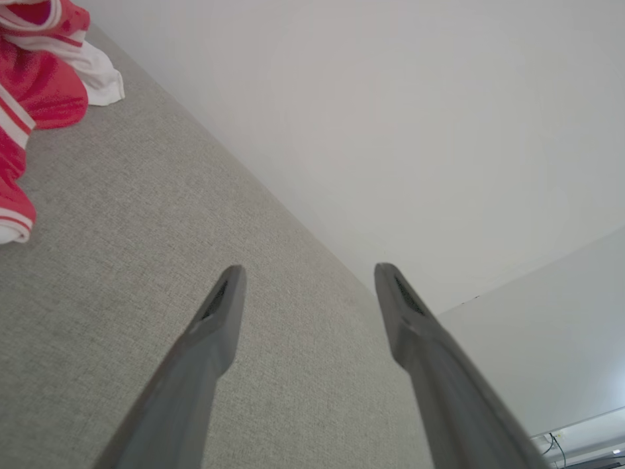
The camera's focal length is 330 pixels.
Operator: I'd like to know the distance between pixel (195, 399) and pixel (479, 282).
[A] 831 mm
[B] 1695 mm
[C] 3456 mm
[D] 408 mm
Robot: [A]
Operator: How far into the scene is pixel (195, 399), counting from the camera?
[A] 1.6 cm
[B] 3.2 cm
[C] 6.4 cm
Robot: [C]
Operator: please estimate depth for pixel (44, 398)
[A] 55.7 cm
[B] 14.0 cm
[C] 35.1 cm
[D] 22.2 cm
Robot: [B]
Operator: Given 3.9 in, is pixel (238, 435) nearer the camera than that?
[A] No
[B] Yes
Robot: [A]
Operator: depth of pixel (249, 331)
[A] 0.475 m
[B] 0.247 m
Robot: [B]
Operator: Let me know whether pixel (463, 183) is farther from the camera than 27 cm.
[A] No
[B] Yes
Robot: [B]
